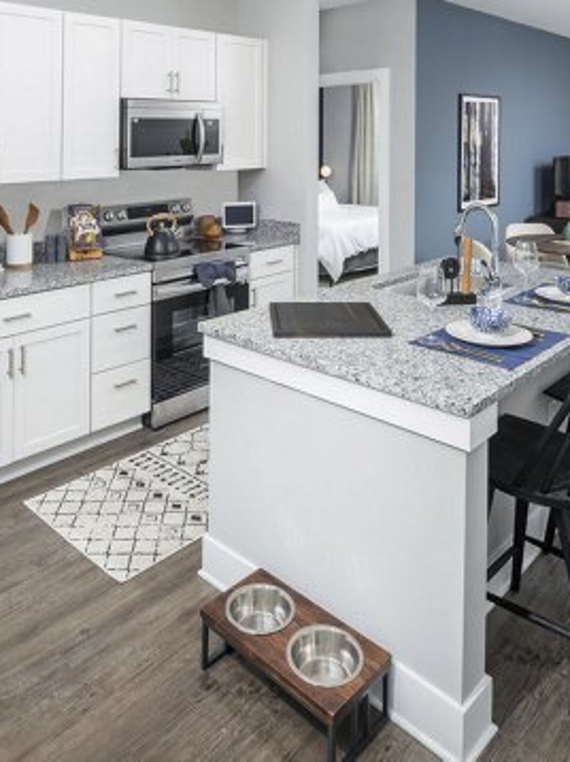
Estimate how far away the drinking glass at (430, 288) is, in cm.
281.1
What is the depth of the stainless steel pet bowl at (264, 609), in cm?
221.3
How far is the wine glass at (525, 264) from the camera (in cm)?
338.3
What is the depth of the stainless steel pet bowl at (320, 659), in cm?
203.5
